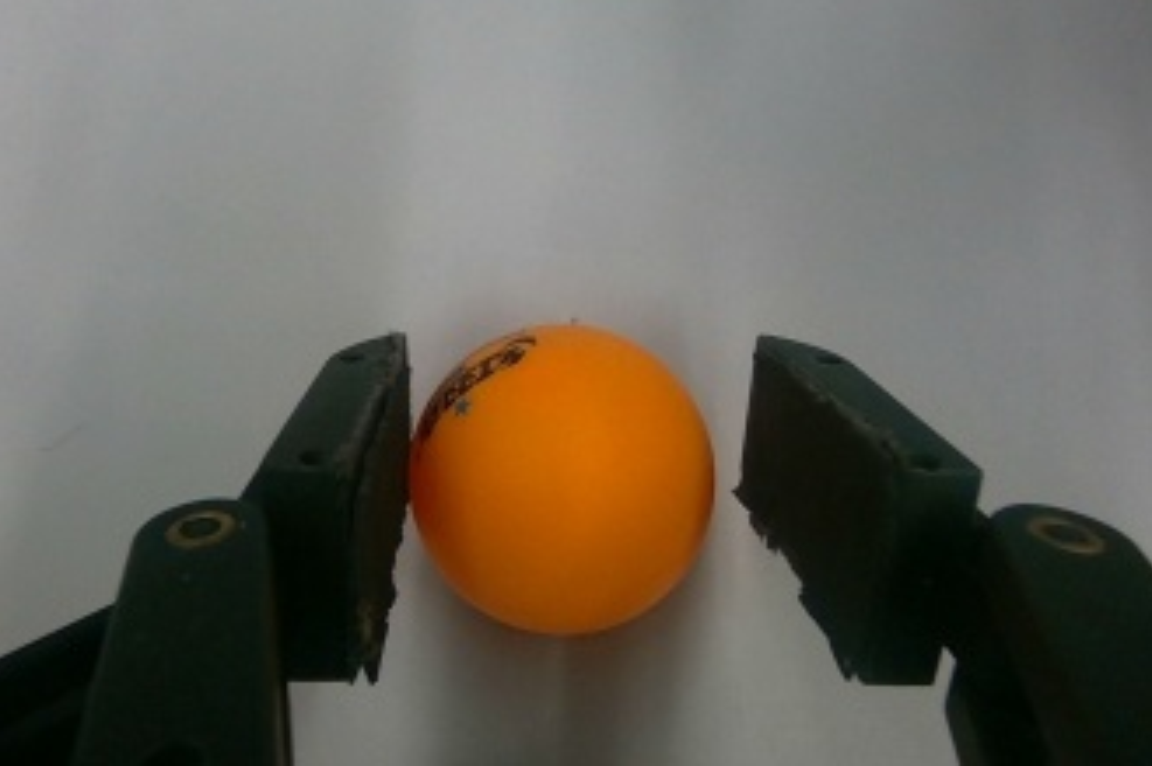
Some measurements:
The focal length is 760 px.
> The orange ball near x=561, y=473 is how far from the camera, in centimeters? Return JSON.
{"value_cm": 7.4}
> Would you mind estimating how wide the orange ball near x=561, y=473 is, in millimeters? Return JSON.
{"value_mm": 33}
